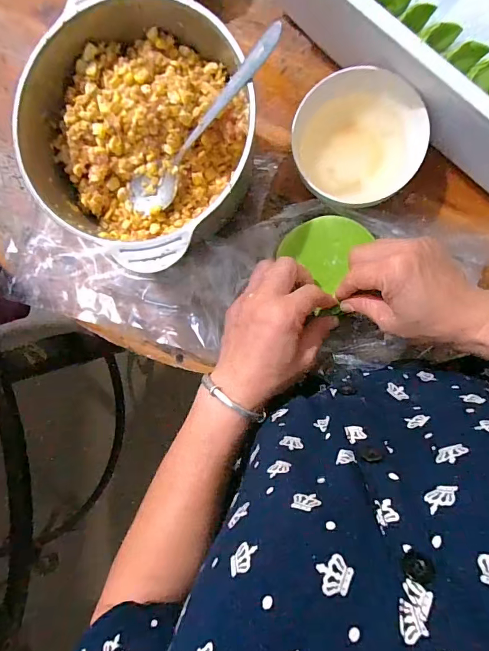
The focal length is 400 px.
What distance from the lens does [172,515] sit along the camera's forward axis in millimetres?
311

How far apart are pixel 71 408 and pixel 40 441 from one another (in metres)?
0.10

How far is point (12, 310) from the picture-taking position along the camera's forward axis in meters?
0.46

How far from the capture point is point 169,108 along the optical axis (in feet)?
1.05

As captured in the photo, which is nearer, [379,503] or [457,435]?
[379,503]

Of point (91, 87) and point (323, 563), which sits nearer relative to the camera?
point (323, 563)

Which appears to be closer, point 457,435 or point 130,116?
point 457,435

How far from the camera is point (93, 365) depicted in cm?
103.2

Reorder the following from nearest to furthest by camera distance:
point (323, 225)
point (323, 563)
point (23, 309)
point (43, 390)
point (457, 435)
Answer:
point (323, 563) < point (457, 435) < point (323, 225) < point (23, 309) < point (43, 390)

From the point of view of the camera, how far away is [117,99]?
32.6 centimetres

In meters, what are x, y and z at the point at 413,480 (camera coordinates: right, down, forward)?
(0.085, 0.078, 0.200)

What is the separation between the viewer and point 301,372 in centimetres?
32.2

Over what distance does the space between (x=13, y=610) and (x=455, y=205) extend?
595mm

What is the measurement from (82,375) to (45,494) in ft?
0.93

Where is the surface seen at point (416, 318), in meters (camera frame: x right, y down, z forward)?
(0.124, -0.005, 0.288)

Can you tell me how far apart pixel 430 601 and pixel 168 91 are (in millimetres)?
366

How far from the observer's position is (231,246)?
1.333 ft

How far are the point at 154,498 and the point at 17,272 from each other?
11.45 inches

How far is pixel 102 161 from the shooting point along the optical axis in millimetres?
338

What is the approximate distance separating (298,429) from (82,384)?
0.86 meters

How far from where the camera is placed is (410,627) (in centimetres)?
15.4

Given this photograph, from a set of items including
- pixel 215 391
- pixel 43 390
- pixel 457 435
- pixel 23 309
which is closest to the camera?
pixel 457 435

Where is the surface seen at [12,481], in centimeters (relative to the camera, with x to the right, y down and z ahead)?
(-24.4, 16.4, 42.1)
